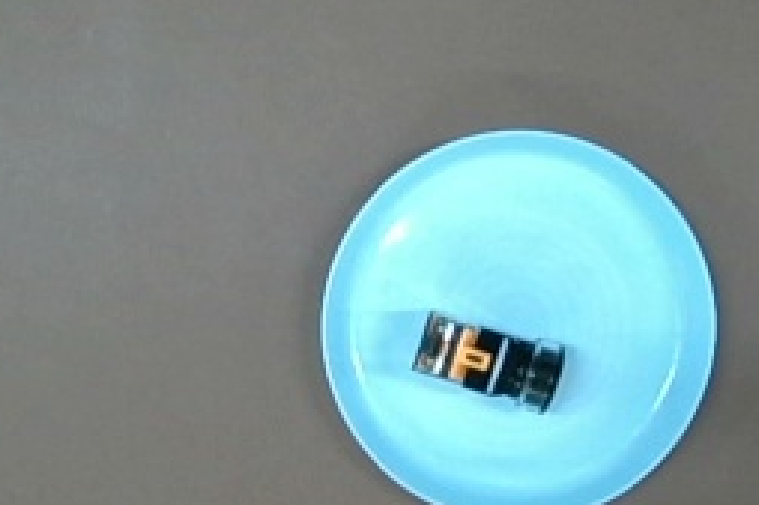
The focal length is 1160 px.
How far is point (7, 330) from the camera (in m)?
0.580
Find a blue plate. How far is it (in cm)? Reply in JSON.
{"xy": [521, 333], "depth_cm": 56.2}
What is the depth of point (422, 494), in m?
0.556
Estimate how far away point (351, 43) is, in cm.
55.9
